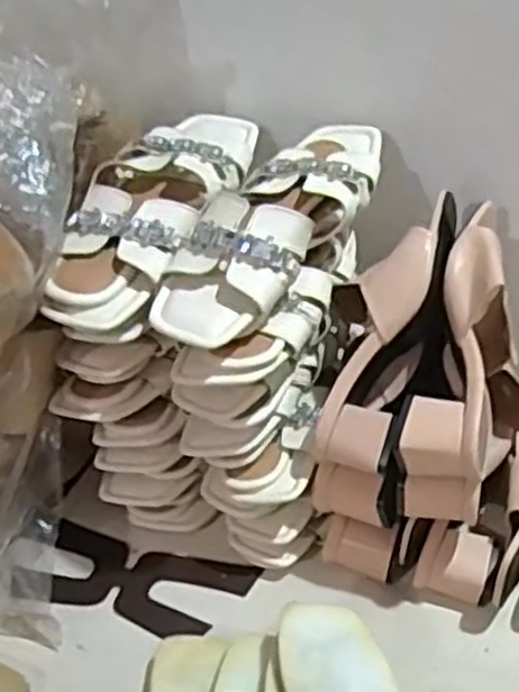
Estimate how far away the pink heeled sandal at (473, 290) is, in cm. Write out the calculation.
Edges: (494, 207), (411, 518)
Real size ≈ 25.9 cm
Size in the image = √((494 − 411)² + (518 − 207)²) = 322 px
Focal length ≈ 830 px
Depth = focal length × real size ÷ size in the image = 830 × 25.9 ÷ 322 = 66.8 cm
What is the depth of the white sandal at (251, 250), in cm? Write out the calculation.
Edges: (363, 125), (169, 339)
Real size ≈ 21.7 cm
Size in the image = √((363 − 169)² + (339 − 125)²) = 289 px
Depth = focal length × real size ÷ size in the image = 830 × 21.7 ÷ 289 = 62.3 cm
